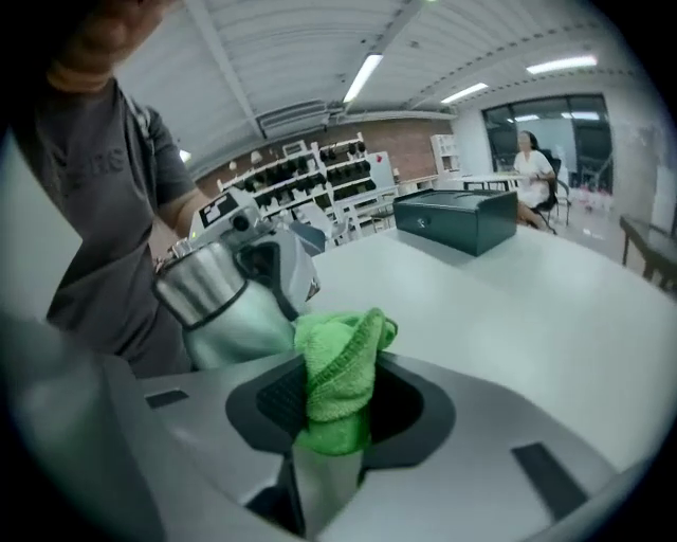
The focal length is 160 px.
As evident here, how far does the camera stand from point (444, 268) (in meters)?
0.21

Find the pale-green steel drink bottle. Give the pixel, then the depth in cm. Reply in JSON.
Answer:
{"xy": [227, 307], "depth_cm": 7.7}

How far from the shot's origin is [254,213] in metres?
0.17

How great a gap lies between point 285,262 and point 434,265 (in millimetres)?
215

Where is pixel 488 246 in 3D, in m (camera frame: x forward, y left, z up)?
(0.202, -0.233, 0.040)

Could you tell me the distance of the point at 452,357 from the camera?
4.43 inches

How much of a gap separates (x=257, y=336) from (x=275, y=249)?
0.296 feet

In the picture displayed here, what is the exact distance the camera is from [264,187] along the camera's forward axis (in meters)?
2.73

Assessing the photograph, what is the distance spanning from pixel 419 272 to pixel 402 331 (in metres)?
0.11

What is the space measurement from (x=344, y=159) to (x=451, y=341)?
3655 mm

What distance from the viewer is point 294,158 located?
265.5 cm

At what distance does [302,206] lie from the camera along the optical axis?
6.708 feet

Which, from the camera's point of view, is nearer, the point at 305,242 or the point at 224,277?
the point at 224,277

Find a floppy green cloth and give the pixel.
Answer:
(345, 356)

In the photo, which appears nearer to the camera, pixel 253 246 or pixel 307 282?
pixel 307 282

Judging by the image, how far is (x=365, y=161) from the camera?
2.97m

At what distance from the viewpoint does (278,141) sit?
9.305ft

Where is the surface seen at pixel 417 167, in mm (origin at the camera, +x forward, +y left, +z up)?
(3757, -2070, 2878)

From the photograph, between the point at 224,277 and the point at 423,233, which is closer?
the point at 224,277
